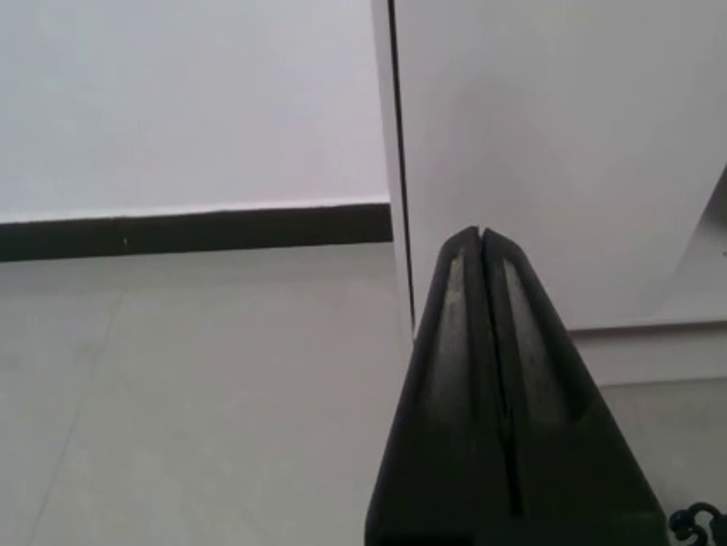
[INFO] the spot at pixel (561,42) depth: 27 centimetres
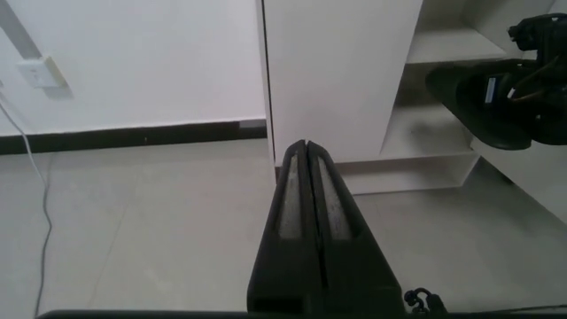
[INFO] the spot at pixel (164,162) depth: 75 centimetres
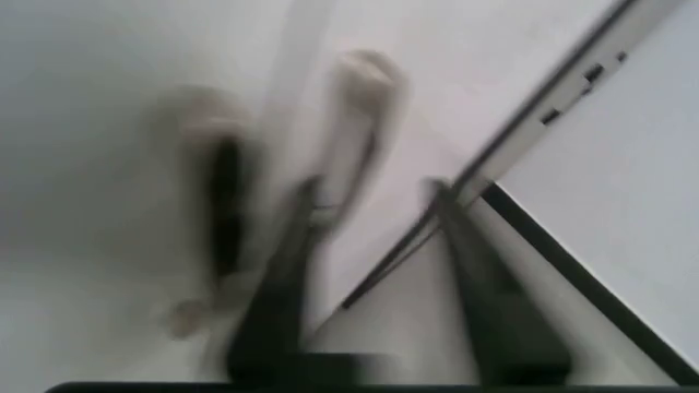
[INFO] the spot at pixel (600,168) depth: 91 centimetres
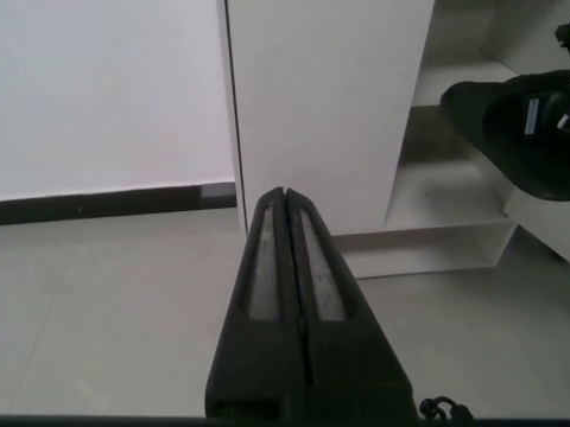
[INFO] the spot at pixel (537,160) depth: 35 centimetres
